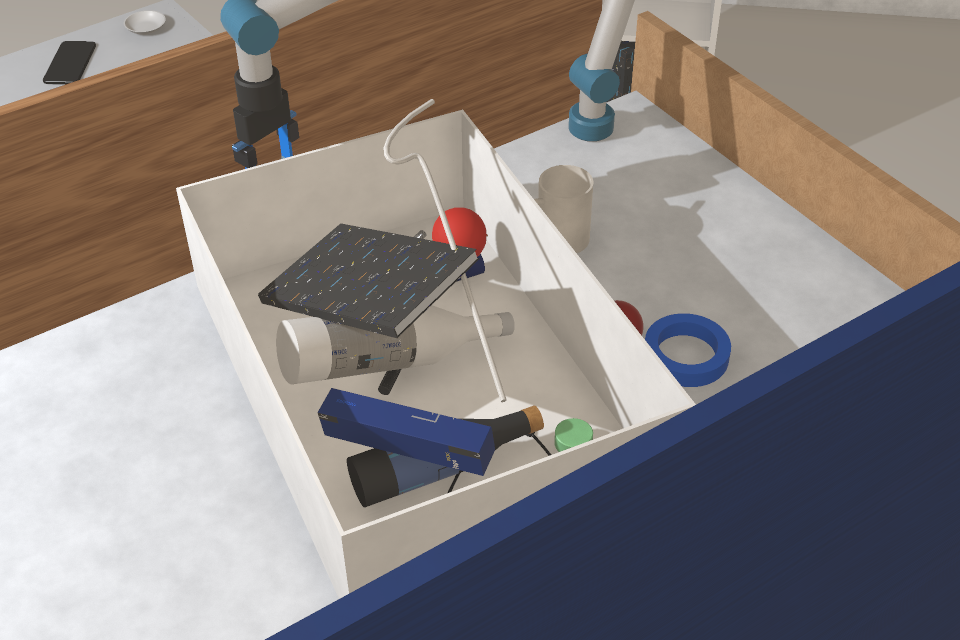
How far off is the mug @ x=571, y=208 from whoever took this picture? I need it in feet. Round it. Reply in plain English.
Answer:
In this image, the depth of the mug @ x=571, y=208 is roughly 6 feet.
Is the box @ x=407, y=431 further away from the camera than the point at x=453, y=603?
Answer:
yes
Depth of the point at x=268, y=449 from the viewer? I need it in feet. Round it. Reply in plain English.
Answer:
The point at x=268, y=449 has a depth from the camera of 5 feet.
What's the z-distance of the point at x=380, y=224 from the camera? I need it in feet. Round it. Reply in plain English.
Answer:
Seen from the camera, the point at x=380, y=224 lies at a depth of 6 feet.
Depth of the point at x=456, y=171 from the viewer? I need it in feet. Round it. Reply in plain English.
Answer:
The point at x=456, y=171 sits 6 feet from the camera.
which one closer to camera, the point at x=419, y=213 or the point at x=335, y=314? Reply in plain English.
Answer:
Of the point at x=335, y=314 and the point at x=419, y=213, the one nearer the lens is the point at x=335, y=314.
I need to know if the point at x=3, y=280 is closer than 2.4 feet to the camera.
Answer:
no
